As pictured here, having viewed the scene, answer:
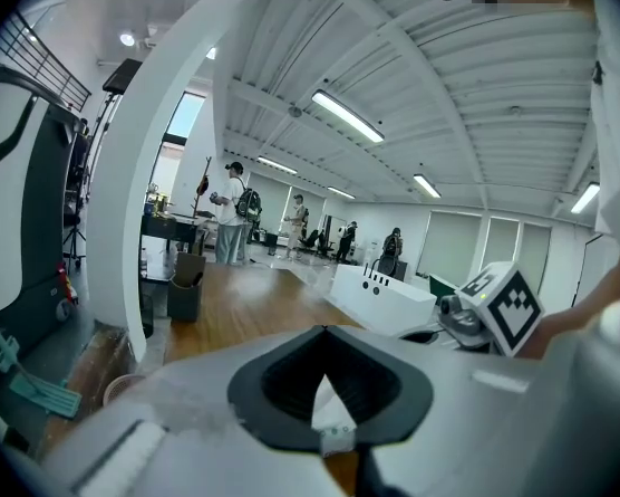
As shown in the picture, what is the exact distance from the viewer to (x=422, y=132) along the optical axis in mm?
1841

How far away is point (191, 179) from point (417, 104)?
218.38 inches

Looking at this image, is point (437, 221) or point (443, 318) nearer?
point (443, 318)

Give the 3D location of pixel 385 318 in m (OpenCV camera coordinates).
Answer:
(0.933, 0.892, 1.920)

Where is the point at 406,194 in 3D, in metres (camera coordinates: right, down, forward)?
(2.652, -1.466, 4.086)

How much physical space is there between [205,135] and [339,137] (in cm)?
418.9

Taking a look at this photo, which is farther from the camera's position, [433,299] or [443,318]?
[433,299]

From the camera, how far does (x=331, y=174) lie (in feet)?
14.343

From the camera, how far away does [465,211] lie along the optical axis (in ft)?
10.457

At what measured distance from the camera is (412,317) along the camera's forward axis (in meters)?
1.663

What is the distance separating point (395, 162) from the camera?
9.731ft

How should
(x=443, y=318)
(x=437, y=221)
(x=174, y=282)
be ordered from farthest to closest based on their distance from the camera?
1. (x=437, y=221)
2. (x=174, y=282)
3. (x=443, y=318)

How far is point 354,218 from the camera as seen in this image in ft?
15.854

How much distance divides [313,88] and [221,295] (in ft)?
7.718

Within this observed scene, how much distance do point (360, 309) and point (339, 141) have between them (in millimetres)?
2750

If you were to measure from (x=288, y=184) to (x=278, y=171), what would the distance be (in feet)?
1.583

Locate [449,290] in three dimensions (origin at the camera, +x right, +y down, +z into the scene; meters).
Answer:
(3.083, 0.981, 3.012)

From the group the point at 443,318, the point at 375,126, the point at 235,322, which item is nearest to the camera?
the point at 443,318

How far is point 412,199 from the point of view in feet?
13.068

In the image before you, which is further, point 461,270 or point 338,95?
point 461,270

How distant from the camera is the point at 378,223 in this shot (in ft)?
14.738

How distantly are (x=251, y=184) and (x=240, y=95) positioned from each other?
2.965 metres

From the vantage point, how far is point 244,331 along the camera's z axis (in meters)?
0.412
